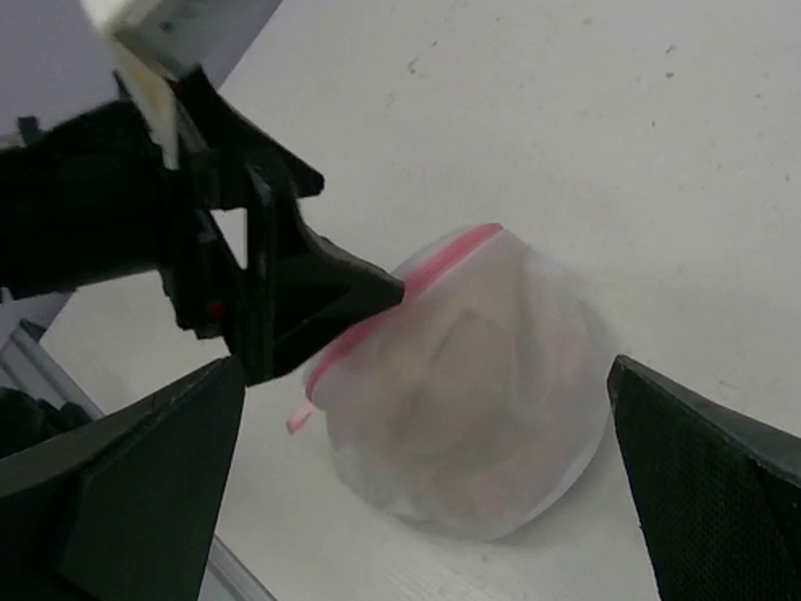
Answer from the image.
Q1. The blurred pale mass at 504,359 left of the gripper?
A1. no

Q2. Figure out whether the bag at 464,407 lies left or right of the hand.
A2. right

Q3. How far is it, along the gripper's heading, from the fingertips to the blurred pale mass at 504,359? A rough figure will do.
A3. 104 millimeters

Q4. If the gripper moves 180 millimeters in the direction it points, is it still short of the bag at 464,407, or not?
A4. no

